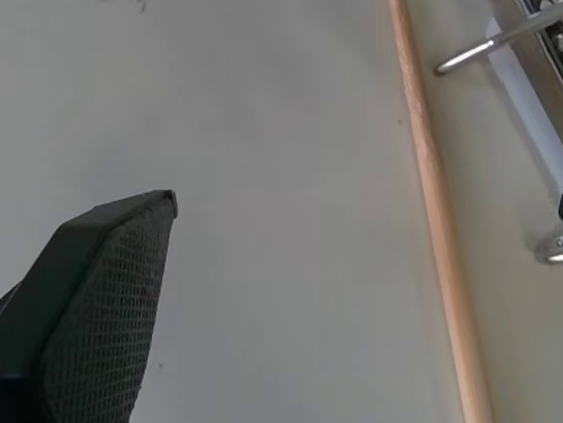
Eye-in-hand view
Operator: Tell me how far into the scene the spot at (269, 147) sits, measured from the camera. Report lengths in inches. Reply in plain English.
Robot: About 5.8 inches.
Operator: So is the spot at (421, 244) further from the camera than 9 inches, would you say? (Y/N)
Robot: N
Operator: At what distance from the camera does the spot at (96, 129) appear in inches? Reply in plain English.
Robot: Its depth is about 5.6 inches.
